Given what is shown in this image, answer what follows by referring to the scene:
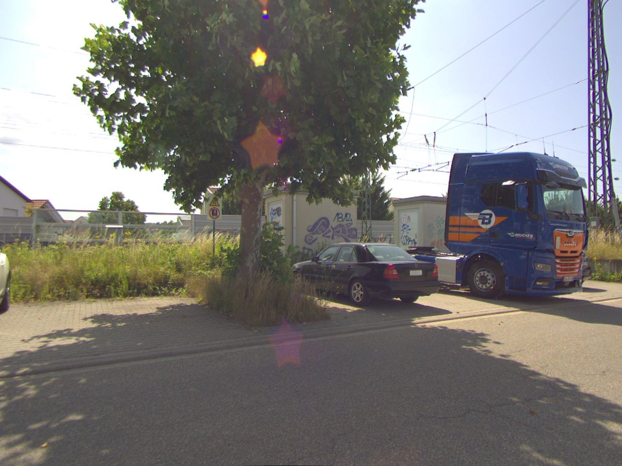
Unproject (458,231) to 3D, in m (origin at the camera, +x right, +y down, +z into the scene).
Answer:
(4.15, -0.05, 11.03)

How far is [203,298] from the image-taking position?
8246 mm

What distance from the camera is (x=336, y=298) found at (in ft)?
30.4

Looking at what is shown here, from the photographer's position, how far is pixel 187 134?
702 centimetres

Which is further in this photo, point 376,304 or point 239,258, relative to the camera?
point 376,304

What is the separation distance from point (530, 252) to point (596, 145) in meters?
13.2

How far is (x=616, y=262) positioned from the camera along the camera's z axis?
1611cm

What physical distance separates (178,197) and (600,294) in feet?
37.9

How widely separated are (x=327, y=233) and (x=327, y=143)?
597cm

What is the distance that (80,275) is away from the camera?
905 centimetres

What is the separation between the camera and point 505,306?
8.75 metres

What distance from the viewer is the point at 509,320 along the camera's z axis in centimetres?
733

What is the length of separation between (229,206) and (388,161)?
27.2 meters

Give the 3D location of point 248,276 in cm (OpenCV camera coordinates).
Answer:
(-125, 83, 750)

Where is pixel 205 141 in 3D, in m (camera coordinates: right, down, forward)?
(-1.90, -1.57, 6.76)

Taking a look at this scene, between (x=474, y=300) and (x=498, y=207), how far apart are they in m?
2.48

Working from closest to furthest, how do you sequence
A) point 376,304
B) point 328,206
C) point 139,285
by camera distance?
point 376,304, point 139,285, point 328,206

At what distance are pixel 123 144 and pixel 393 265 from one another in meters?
6.25

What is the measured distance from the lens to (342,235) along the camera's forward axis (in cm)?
1412

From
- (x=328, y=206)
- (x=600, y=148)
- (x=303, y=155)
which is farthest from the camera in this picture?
(x=600, y=148)

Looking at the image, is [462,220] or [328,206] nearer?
[462,220]

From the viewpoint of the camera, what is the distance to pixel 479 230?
10500mm
